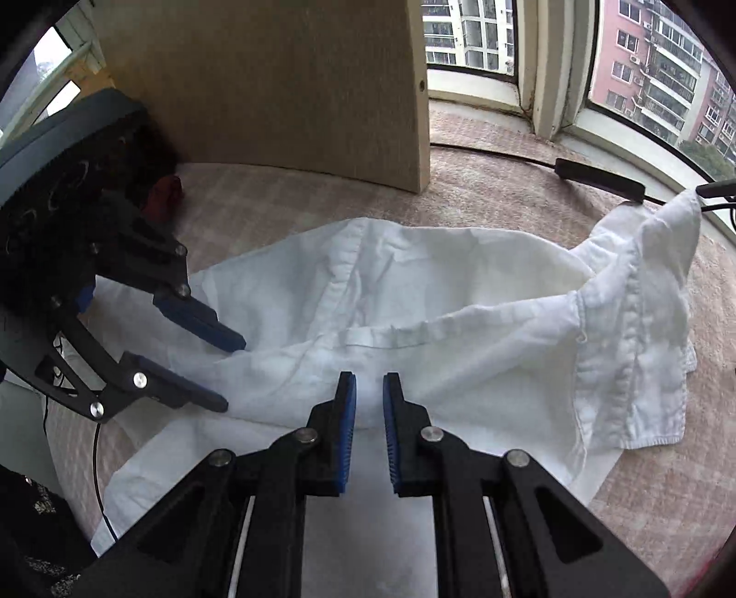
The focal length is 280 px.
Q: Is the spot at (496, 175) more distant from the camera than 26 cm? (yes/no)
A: no
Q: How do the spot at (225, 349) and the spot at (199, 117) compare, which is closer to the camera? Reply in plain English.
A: I'd say the spot at (225, 349).
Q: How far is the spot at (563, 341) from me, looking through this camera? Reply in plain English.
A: 9.9 cm or so.
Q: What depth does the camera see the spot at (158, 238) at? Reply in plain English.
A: Looks like 13.6 cm.
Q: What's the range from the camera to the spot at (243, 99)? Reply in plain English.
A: Close to 18.0 cm.
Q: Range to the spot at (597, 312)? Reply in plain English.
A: Roughly 9.0 cm.
